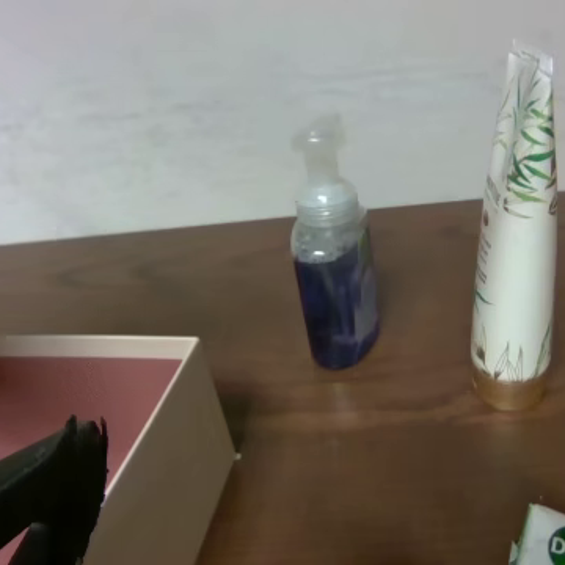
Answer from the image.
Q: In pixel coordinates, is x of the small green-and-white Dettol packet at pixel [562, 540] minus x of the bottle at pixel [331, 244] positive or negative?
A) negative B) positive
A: B
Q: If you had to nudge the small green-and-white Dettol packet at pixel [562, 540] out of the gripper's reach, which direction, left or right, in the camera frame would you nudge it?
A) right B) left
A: A
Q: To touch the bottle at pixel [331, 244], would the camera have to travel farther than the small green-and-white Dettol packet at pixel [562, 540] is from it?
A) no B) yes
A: B
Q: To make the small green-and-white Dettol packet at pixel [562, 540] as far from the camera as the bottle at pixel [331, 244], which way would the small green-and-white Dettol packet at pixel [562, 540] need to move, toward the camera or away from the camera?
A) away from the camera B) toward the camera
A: A
